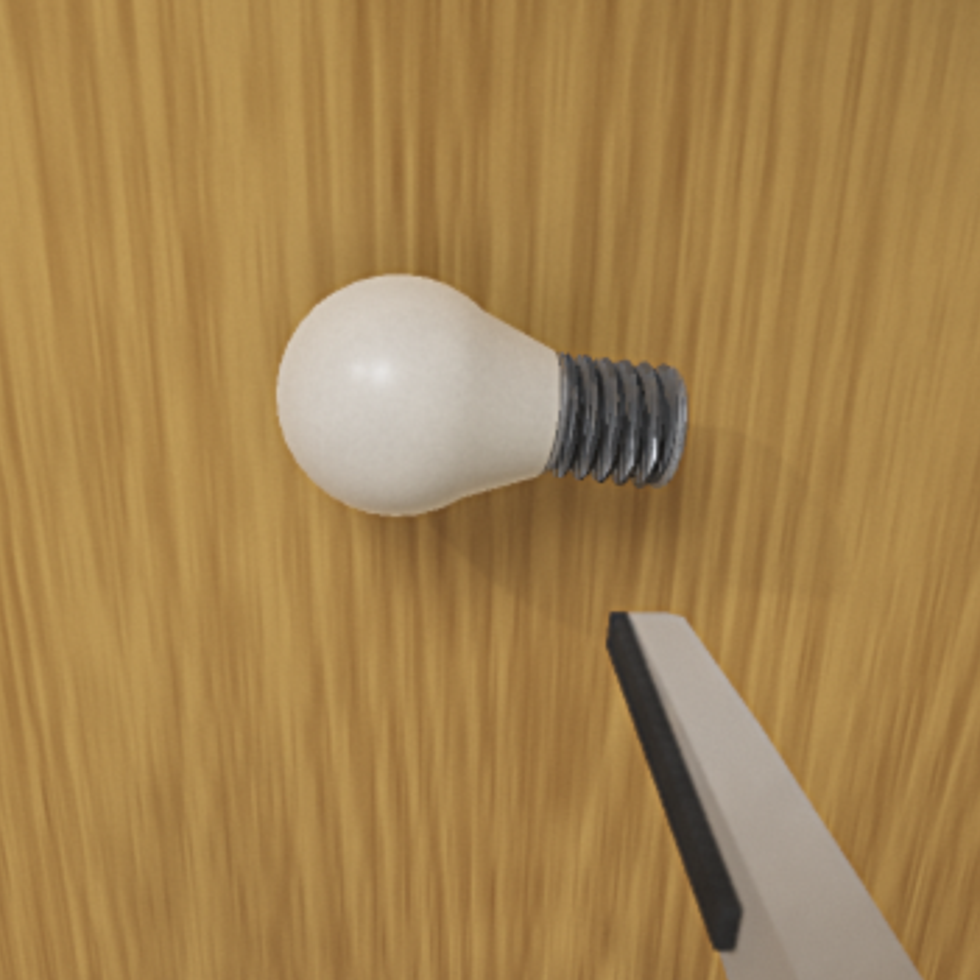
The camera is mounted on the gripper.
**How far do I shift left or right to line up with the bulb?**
3.3 cm right.

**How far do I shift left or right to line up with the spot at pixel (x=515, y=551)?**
4.7 cm right.

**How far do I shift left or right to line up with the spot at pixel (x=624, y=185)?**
5.7 cm right.

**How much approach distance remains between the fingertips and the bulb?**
Roughly 4.6 cm.

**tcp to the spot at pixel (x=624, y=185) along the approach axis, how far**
Roughly 7.4 cm.

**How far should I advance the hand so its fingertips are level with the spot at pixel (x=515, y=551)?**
Roughly 7.5 cm.

